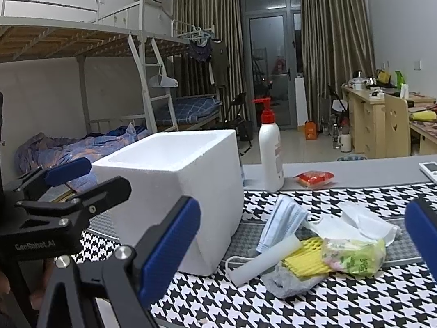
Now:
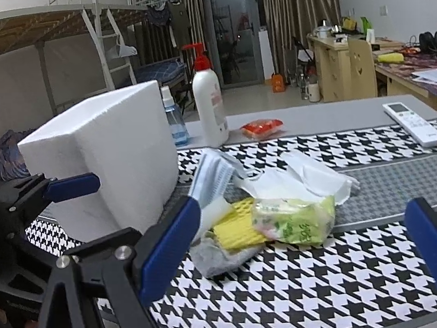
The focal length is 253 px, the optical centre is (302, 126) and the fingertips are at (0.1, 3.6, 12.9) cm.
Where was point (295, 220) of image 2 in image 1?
[358, 255]
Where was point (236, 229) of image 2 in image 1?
[306, 261]
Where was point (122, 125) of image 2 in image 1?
[211, 167]
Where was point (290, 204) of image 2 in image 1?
[353, 243]
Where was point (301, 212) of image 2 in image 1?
[363, 249]
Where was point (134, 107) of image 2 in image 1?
[220, 152]
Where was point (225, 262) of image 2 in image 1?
[299, 286]
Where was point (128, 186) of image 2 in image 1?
[212, 221]
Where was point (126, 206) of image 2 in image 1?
[209, 237]
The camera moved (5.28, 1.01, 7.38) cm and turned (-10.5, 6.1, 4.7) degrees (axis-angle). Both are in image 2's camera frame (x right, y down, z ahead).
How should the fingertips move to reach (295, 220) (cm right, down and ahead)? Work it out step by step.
Same point in image 1: (358, 255)
Lens distortion: too large to triangulate
Estimated depth ≈ 22.6 cm
Right of the camera ≈ -0.6 cm
Down from the camera ≈ 8.8 cm
Offset = (right, down, depth) − fingertips = (-0.6, 8.8, 22.6) − (0.1, 3.6, 12.9) = (-0.7, 5.2, 9.7) cm
Between the fingers? no
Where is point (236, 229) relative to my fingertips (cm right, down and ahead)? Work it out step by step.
Same point in image 1: (306, 261)
Lens distortion: too large to triangulate
Estimated depth ≈ 23.4 cm
Right of the camera ≈ -6.7 cm
Down from the camera ≈ 10.4 cm
Offset = (right, down, depth) − fingertips = (-6.7, 10.4, 23.4) − (0.1, 3.6, 12.9) = (-6.8, 6.8, 10.5) cm
Between the fingers? no
